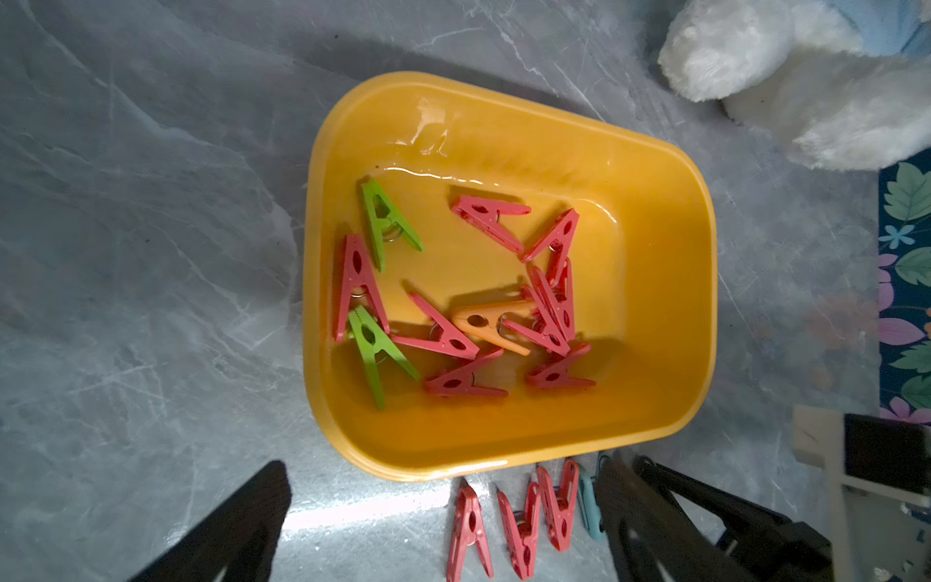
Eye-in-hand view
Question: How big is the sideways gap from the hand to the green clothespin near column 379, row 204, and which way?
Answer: Left by 4.2 cm

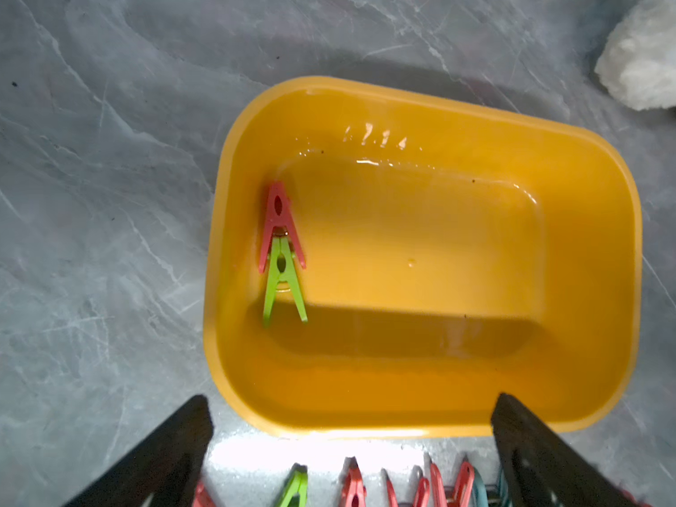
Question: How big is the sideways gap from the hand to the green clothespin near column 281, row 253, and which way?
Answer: Left by 5.1 cm

